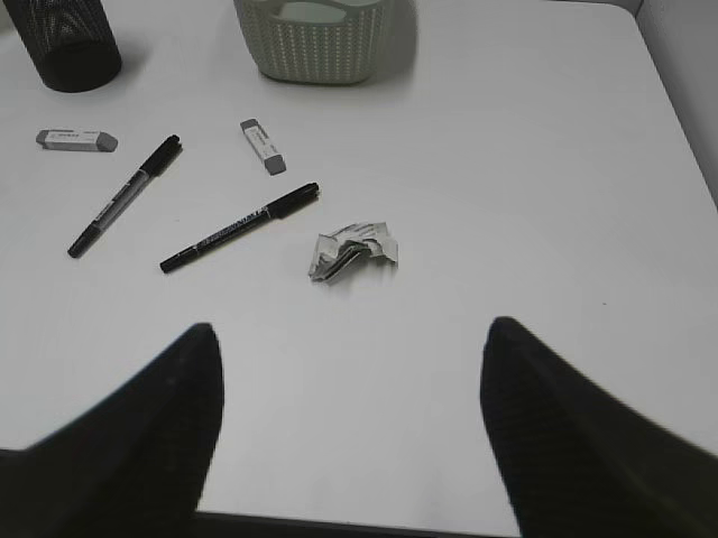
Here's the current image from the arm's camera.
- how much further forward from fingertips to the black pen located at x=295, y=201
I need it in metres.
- 0.322 m
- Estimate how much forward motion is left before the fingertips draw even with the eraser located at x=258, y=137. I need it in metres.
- 0.387 m
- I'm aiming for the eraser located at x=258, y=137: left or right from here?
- Left
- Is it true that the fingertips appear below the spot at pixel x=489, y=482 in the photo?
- No
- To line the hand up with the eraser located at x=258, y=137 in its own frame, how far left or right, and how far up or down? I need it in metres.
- Left by 0.078 m and down by 0.039 m
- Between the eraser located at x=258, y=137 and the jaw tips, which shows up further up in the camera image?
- The eraser located at x=258, y=137
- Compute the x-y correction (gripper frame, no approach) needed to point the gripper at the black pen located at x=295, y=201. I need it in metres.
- Left by 0.043 m and down by 0.076 m
